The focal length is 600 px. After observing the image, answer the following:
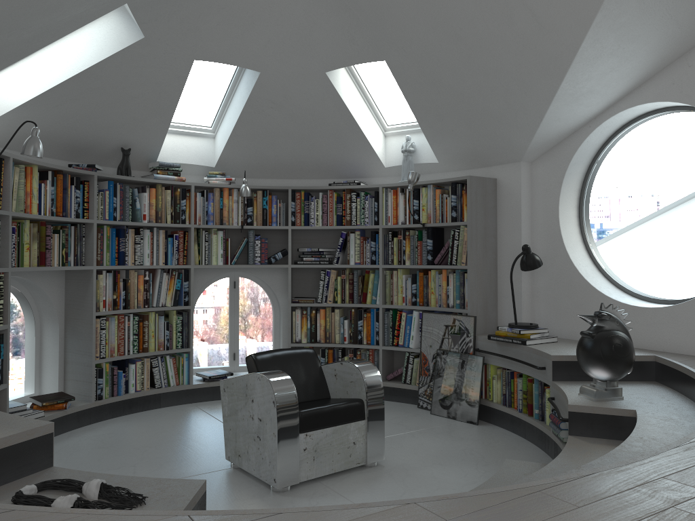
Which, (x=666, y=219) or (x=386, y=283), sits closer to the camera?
(x=386, y=283)

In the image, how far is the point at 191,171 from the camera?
233 inches

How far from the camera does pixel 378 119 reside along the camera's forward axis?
19.2 feet

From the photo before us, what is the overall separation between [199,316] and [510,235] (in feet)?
89.8

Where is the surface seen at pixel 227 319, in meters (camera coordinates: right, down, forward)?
(-6.29, 4.07, 31.59)

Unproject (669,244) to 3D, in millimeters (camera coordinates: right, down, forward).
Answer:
(11894, 78, 22220)

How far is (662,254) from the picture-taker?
22.4 metres

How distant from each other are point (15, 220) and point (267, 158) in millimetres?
2383

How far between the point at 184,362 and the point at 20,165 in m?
2.27

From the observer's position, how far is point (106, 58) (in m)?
4.24

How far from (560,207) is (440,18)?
1.88 meters

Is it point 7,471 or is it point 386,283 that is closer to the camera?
point 7,471

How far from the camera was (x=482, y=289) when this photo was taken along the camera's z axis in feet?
17.1

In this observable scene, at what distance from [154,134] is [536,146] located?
10.8ft

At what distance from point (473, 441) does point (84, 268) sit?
331cm

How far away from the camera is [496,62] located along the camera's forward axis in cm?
422

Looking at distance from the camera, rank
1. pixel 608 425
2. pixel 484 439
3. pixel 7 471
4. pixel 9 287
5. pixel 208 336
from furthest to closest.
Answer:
pixel 208 336
pixel 484 439
pixel 9 287
pixel 608 425
pixel 7 471

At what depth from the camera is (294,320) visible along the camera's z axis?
5916 millimetres

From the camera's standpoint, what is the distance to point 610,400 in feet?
11.4

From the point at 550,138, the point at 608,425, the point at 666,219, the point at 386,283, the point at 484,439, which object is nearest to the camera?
the point at 608,425

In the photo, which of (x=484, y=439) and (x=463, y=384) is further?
(x=463, y=384)

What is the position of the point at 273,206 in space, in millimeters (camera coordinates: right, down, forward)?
(-731, -353, 5918)

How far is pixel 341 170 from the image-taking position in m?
6.12
